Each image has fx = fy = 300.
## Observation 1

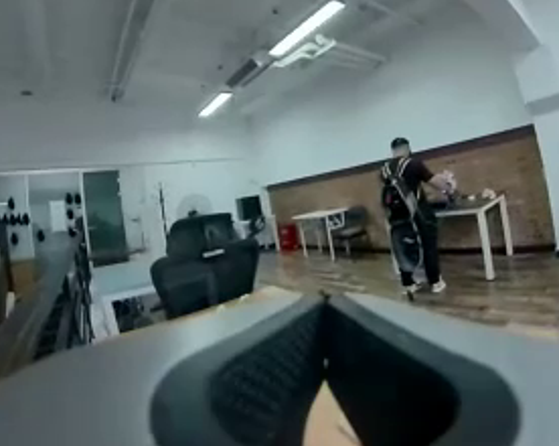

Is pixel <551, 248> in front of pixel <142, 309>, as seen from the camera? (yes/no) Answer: yes
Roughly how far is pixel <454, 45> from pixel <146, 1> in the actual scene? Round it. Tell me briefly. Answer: The straight-line distance between pixel <454, 45> and pixel <146, 1> is 3.7 meters.
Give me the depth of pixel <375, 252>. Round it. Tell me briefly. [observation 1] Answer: The z-distance from the camera to pixel <375, 252> is 4.7 meters.
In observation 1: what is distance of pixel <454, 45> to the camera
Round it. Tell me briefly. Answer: The distance between the lens and pixel <454, 45> is 2.8 meters.
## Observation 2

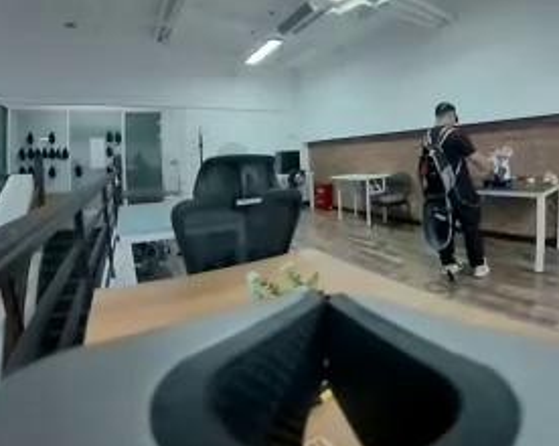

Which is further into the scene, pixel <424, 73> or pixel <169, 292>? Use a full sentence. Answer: Of pixel <424, 73> and pixel <169, 292>, the one sitting further away is pixel <424, 73>.
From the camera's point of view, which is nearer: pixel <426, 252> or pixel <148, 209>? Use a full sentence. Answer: Between pixel <148, 209> and pixel <426, 252>, the nearer to the camera turns out to be pixel <148, 209>.
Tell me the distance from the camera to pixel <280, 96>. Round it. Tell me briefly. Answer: The distance between the lens and pixel <280, 96> is 5.8 meters.
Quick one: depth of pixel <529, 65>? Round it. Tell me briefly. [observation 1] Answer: The z-distance from the camera to pixel <529, 65> is 2.1 meters.
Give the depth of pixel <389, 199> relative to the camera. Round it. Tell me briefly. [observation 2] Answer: Looking through the camera, pixel <389, 199> is about 4.2 meters away.
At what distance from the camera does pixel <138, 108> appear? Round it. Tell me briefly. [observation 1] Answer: The depth of pixel <138, 108> is 5.4 meters.
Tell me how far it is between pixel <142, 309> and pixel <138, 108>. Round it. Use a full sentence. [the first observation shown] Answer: The segment joining pixel <142, 309> and pixel <138, 108> has a length of 3.8 meters.
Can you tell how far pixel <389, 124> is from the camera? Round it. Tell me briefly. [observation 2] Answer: The scene depth at pixel <389, 124> is 4.2 meters.
